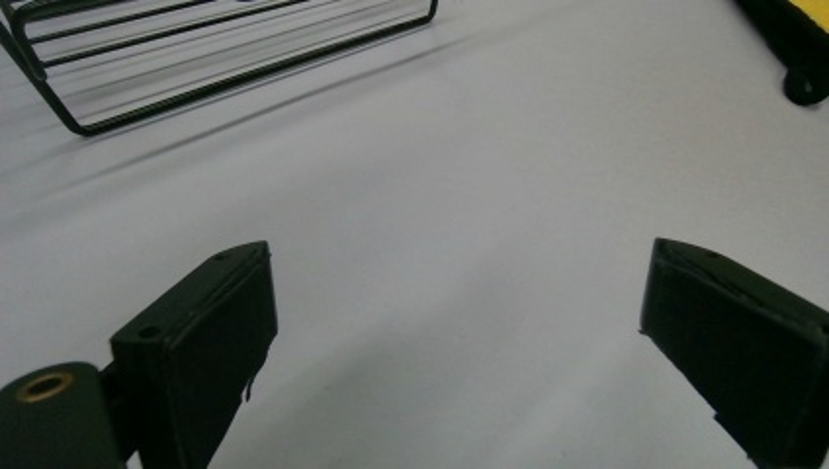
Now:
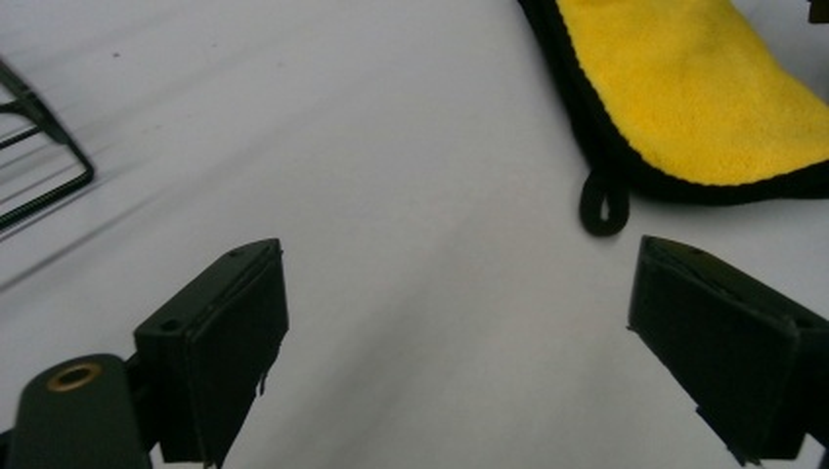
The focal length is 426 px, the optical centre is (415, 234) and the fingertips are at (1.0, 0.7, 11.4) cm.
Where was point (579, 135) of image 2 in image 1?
[776, 49]
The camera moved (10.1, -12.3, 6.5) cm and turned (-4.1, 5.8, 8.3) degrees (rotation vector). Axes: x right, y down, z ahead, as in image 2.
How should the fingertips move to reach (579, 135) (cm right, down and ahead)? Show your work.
Match in image 1: (776, 49)
Lens distortion: small
Corrected for the turn = (776, 49) rotated by (4.1, -5.8, -8.3) degrees = (689, -19)
Parallax in y = -19 - 135 = -154 px
Pixels from centre = -19 - 234 = -253 px
Depth = (focal length * move down - pixels from centre * move ahead) / parallax = (426 * (-12.3) - (-253) * 6.5) / (-154) = (-5239.8 - (-1644.5)) / (-154) = -3595.3 / (-154) = 23.3 cm
Right of the camera = (x - centre x) * depth / focal length = (579 - 415) * 23.3 / 426 = 9.0 cm
Down from the camera = (y - centre y) * depth / focal length = (135 - 234) * 23.3 / 426 = -5.4 cm
Offset = (right, down, depth) - fingertips = (9.0, -5.4, 23.3) - (1.0, 0.7, 11.4) = (8.0, -6.1, 11.9) cm
Between the fingers? no
